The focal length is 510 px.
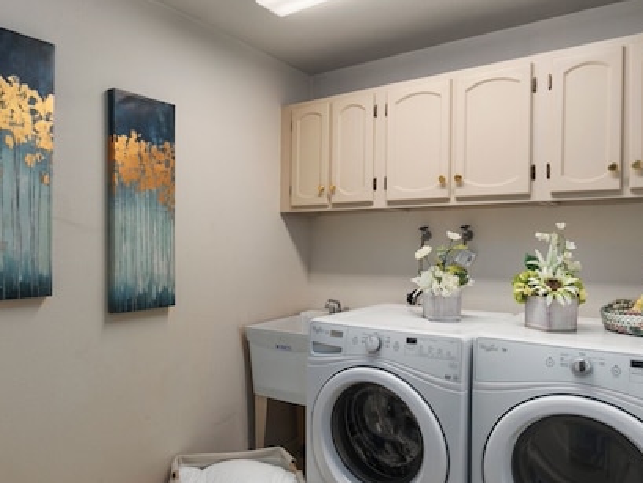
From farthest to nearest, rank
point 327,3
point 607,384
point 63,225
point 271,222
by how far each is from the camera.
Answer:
point 271,222 > point 327,3 > point 63,225 > point 607,384

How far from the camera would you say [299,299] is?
309cm

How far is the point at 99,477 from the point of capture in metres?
1.96

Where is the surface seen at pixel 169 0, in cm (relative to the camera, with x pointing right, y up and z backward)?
(-67, 104, -226)

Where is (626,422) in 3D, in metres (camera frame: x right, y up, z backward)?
(0.88, -0.52, -1.44)

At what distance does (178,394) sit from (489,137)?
1.81 meters

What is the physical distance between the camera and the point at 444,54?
2.74 metres

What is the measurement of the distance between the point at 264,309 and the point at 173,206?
846mm

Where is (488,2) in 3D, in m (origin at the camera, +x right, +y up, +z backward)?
(0.72, 1.03, -2.28)

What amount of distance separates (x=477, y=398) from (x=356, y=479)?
0.61 m

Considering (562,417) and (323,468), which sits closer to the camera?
(562,417)

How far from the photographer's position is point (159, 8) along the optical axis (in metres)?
2.27

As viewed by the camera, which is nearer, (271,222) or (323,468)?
(323,468)

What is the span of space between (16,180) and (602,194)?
2171 millimetres

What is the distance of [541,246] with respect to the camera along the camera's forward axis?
8.08 feet

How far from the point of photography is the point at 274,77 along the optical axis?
9.56 ft

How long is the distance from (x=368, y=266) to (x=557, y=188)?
1162mm

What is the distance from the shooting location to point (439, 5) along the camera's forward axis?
231 centimetres

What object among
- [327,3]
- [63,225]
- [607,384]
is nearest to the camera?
[607,384]

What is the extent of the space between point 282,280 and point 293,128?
0.87 metres

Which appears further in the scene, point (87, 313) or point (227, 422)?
point (227, 422)

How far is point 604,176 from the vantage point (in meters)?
2.02

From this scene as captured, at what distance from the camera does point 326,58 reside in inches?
116
